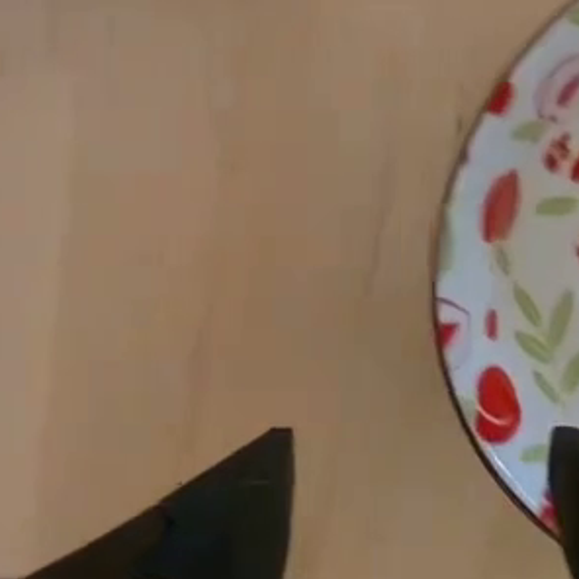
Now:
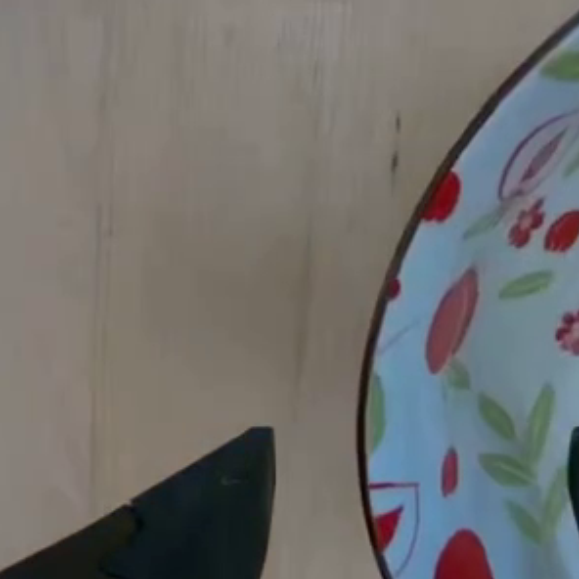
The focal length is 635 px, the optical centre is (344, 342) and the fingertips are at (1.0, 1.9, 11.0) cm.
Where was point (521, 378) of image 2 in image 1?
[548, 280]
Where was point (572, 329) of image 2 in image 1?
out of view
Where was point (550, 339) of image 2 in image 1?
[572, 254]
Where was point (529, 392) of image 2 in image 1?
[553, 292]
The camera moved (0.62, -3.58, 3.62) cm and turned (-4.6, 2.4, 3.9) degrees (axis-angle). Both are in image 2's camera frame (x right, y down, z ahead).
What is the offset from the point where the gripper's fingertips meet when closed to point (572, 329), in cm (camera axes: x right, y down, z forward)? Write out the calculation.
Match in image 1: out of view, so can't triangulate
Estimated depth ≈ 12.4 cm
Right of the camera = (x − centre x) × depth ÷ focal length = (572 − 344) × 12.4 ÷ 635 = 4.5 cm
Down from the camera = (y − centre y) × depth ÷ focal length = (329 − 342) × 12.4 ÷ 635 = -0.3 cm
From the fingertips = (right, down, depth) − fingertips = (4.5, -0.3, 12.4) − (1.0, 1.9, 11.0) = (3.5, -2.2, 1.4) cm
Would the fingertips close on that exact spot? no
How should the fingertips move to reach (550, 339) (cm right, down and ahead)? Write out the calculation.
Match in image 1: (572, 254)
Lens distortion: small
Without the rotation = (572, 254) rotated by (4.6, -2.4, -3.9) degrees = (537, 188)
Parallax in y = 188 − 339 = -151 px
Pixels from centre = 188 − 342 = -154 px
Depth = (focal length × move down − pixels from centre × move ahead) ÷ parallax = (635 × (-3.58) − (-154) × 3.62) ÷ (-151) = (-2273.3 − (-557.48)) ÷ (-151) = -1715.82 ÷ (-151) = 11.4 cm
Right of the camera = (x − centre x) × depth ÷ focal length = (550 − 344) × 11.4 ÷ 635 = 3.7 cm
Down from the camera = (y − centre y) × depth ÷ focal length = (339 − 342) × 11.4 ÷ 635 = -0.1 cm
From the fingertips = (right, down, depth) − fingertips = (3.7, -0.1, 11.4) − (1.0, 1.9, 11.0) = (2.7, -2.0, 0.4) cm
Would the fingertips close on that exact spot? maybe
